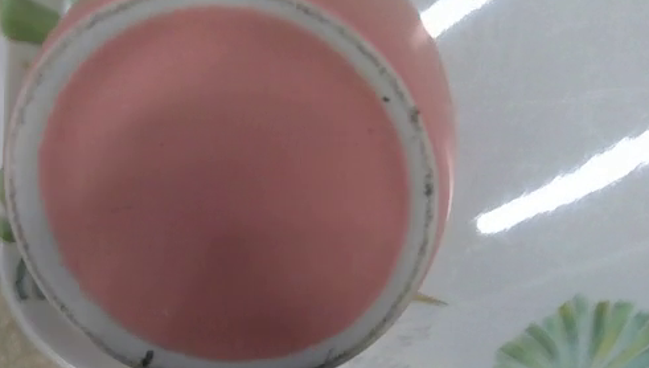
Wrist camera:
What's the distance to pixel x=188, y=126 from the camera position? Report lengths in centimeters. That's 7.7 centimeters.
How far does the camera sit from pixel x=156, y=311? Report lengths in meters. It's roughly 0.081 meters from the lens.
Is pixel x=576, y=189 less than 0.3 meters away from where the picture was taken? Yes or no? Yes.
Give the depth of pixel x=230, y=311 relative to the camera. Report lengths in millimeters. 81 millimeters.
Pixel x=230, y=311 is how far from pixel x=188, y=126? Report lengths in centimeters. I get 2.7 centimeters.
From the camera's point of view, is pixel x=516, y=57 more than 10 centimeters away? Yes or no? Yes.
